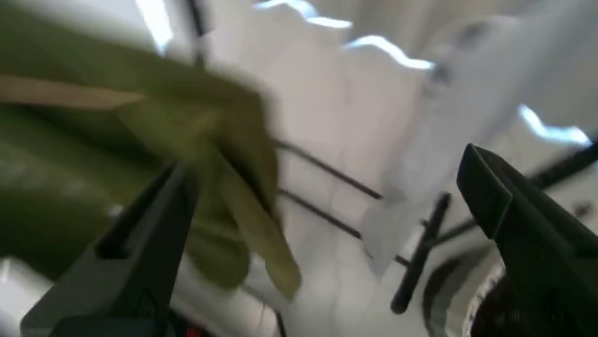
Operator: Camera-to-surface at (386, 79) range? Roughly is fine. Reply in plain English.
Robot: The camera sees the surface at (386, 79) at a depth of 1.3 metres.
Operator: I want to know how far the surface at (433, 282) is from the camera. Roughly is fine. Reply in plain English.
Robot: From where the picture was taken, the surface at (433, 282) is about 1.0 metres away.
Operator: How far from the camera would you say the surface at (378, 76) is? Roughly is fine. Reply in plain English.
Robot: Relative to the camera, the surface at (378, 76) sits at a depth of 1.3 metres.
